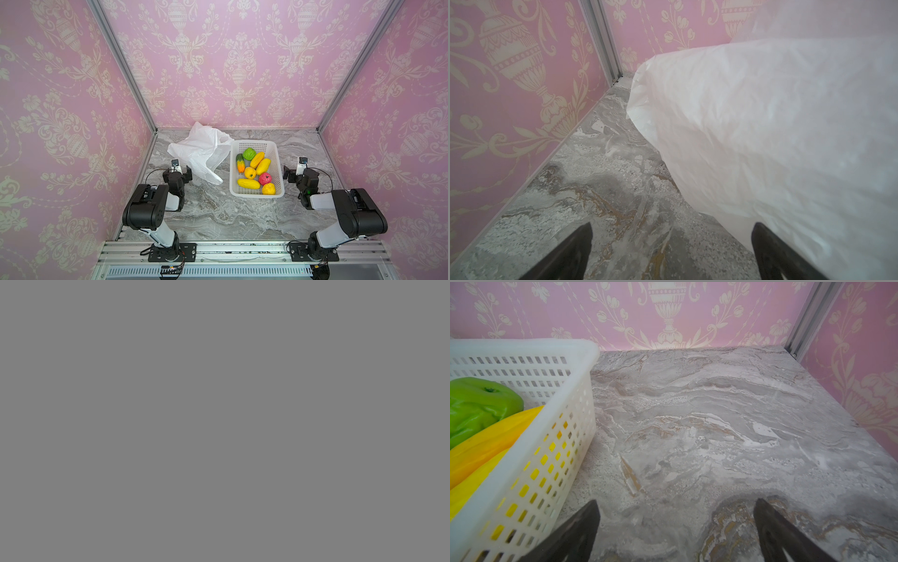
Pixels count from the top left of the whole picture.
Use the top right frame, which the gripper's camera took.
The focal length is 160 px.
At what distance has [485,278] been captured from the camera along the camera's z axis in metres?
0.148

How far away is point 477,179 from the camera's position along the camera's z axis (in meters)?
0.217

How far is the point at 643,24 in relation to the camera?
389 mm

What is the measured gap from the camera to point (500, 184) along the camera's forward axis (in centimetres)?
24.3

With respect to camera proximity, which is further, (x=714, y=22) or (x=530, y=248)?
(x=714, y=22)

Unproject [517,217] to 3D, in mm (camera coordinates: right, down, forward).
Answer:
(-177, 82, 185)

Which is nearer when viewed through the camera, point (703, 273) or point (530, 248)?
point (703, 273)

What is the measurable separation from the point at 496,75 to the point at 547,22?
129 millimetres

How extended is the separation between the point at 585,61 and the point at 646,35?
6.20 inches

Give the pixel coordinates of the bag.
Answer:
(769, 121)

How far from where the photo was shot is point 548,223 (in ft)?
0.580

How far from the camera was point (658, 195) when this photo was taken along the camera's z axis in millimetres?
188

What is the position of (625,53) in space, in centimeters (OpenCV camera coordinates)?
(-13.3, -22.0, 44.6)

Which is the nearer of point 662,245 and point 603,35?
point 662,245

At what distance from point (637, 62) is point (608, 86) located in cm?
10.7

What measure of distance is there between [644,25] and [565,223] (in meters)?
0.404

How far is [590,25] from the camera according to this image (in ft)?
1.253

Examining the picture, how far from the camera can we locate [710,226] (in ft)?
0.529
